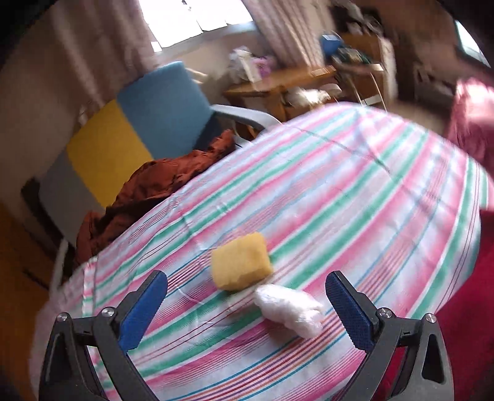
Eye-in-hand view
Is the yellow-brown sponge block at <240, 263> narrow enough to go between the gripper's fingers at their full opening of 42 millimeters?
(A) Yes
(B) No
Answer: B
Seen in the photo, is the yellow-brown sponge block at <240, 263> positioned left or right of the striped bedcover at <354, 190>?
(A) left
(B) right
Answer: A
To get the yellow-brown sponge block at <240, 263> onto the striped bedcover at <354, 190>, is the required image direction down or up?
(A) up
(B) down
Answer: A
